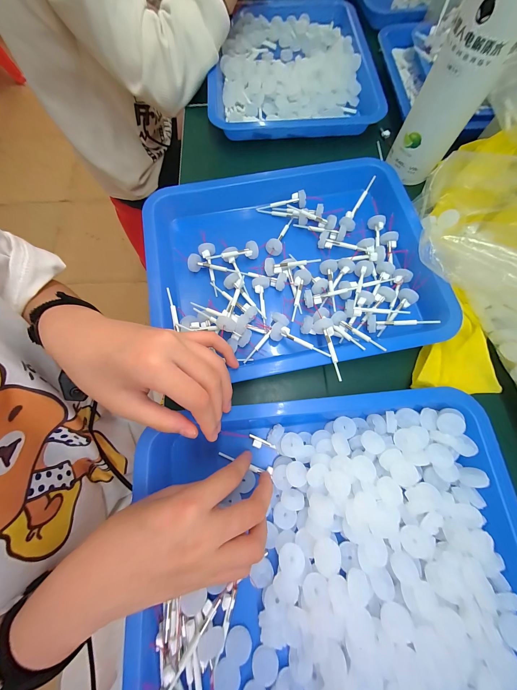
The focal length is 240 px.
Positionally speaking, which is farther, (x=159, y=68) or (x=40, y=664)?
(x=159, y=68)

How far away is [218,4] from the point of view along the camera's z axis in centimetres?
33.3

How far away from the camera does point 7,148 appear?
1451mm

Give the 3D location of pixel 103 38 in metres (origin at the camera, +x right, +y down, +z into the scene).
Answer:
(-0.217, -0.428, 0.330)

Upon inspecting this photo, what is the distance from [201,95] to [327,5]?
337mm

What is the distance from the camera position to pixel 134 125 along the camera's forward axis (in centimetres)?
51.7

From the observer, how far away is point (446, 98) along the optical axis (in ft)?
0.838

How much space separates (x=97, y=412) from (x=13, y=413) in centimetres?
14.6

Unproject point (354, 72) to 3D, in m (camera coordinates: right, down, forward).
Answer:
(0.157, -0.444, 0.384)

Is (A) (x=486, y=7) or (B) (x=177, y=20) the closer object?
(A) (x=486, y=7)

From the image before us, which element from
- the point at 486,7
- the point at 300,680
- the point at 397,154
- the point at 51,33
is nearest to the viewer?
the point at 300,680

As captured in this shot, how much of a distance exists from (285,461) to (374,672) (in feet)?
0.486

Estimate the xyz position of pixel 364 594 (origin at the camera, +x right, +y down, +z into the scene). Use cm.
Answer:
(8.4, 19.7, 18.6)

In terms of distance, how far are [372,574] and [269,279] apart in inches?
11.47

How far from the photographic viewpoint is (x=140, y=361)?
15.4 cm

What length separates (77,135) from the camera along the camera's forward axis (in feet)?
1.709

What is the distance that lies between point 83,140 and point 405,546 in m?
0.876

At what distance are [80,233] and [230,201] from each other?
1361 mm

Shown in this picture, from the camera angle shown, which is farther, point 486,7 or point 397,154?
point 397,154

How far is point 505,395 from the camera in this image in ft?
1.047

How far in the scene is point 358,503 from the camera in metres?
0.199

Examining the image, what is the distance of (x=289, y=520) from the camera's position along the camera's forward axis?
0.696 feet

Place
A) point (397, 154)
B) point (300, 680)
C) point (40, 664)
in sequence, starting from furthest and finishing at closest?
point (397, 154) → point (300, 680) → point (40, 664)
